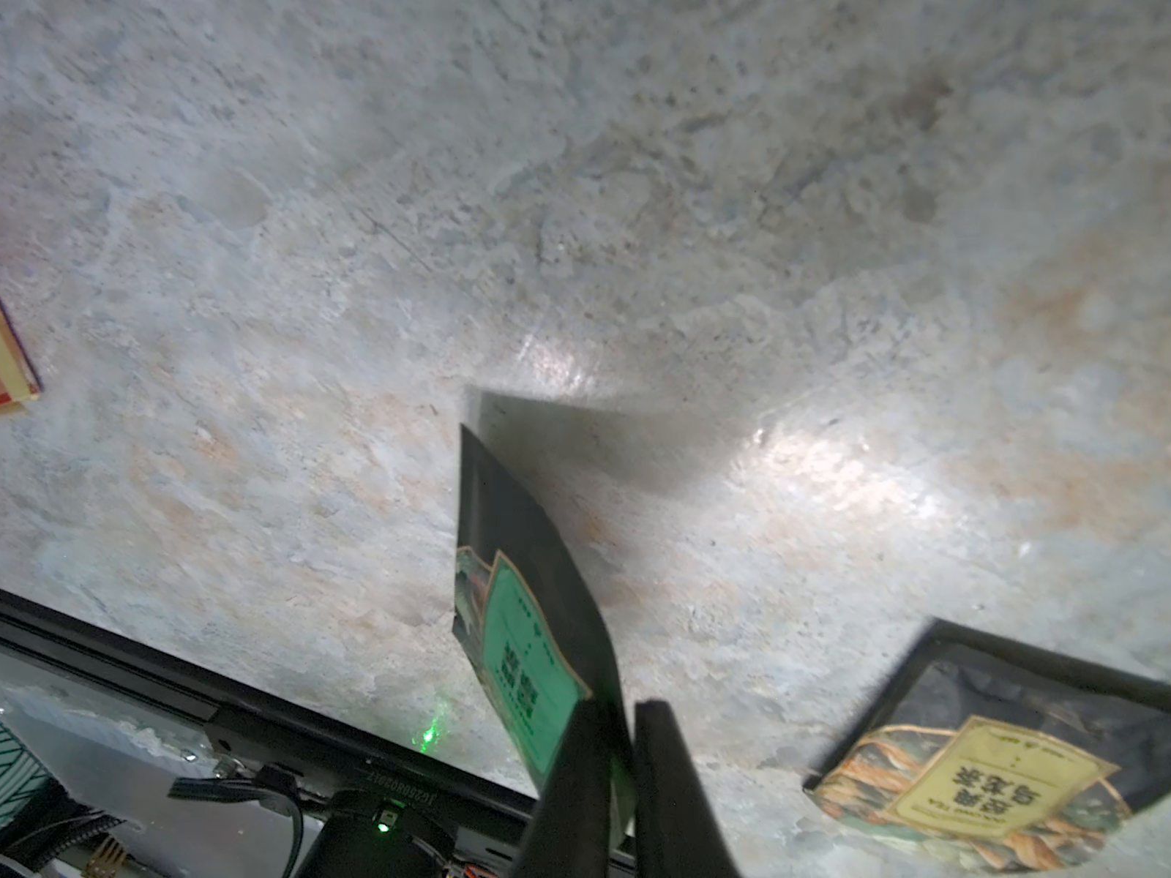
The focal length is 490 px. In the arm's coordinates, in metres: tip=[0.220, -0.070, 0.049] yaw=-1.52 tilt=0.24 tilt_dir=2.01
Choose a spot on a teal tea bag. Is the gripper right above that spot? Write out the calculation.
Teal tea bag: pixel (528, 653)
Going straight down, the gripper lands at: (656, 560)
Offset right in the image ≈ -0.022 m
Offset up in the image ≈ 0.002 m
Image right, in the arm's axes = (cos(yaw), sin(yaw)) = (cos(-1.52), sin(-1.52)) = (0.051, -0.999)
Image up, in the arm's axes = (-sin(yaw), cos(yaw)) = (0.999, 0.051)
Move = offset right × image right + offset up × image up = -0.022 × (0.051, -0.999) + 0.002 × (0.999, 0.051) = (0.001, 0.022) m
Goal = tip + move = (0.220, -0.070) + (0.001, 0.022) = (0.221, -0.048) m
Distance to move = √(0.001² + 0.022²) = 0.022 m
Lined up (within 0.02 m)? 0.022 ≥ 0.02, so no
